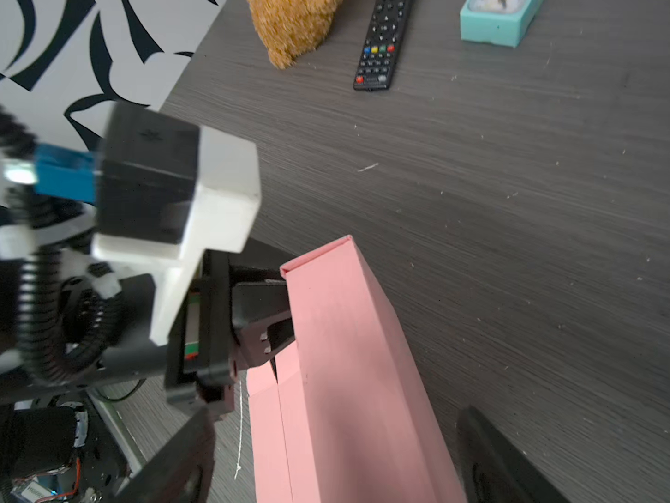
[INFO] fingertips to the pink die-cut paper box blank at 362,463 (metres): 0.027
